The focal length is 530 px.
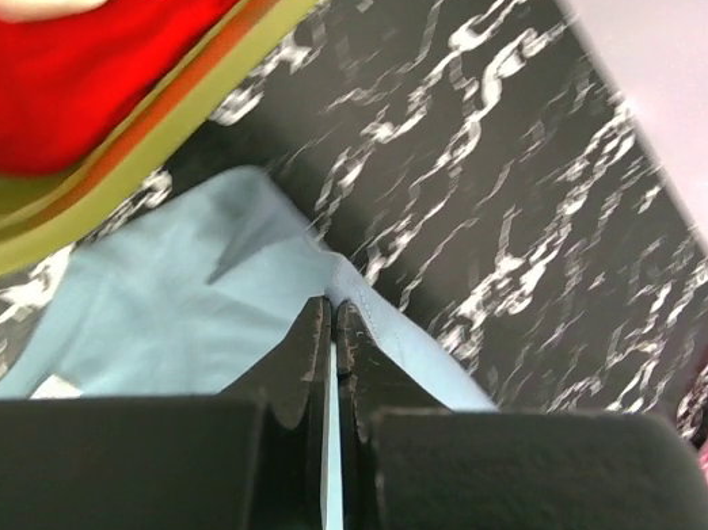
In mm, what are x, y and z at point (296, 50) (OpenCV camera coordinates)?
(-38, -140, 338)

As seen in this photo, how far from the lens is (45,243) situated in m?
0.145

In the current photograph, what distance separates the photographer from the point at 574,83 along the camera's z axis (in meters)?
0.453

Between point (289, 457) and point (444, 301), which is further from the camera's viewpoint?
point (444, 301)

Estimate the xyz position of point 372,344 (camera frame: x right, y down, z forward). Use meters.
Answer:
(0.004, 0.016, 0.110)

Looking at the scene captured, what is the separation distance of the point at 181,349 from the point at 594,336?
389 millimetres

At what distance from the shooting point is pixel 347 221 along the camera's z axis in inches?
14.76

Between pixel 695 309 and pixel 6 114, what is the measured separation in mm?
652

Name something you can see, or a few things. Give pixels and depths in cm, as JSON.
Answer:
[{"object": "red t-shirt", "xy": [29, 79], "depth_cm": 24.3}]

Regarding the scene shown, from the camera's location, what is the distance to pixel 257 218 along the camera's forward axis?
341mm

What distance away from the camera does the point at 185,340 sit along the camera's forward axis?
33.2cm

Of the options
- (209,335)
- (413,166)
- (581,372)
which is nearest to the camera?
(209,335)

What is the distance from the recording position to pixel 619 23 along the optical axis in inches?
16.35

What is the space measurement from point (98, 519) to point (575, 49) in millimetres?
506

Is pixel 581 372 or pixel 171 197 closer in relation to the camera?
pixel 171 197

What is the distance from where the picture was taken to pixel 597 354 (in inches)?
20.58

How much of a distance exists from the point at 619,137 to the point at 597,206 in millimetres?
68

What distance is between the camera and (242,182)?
1.101ft
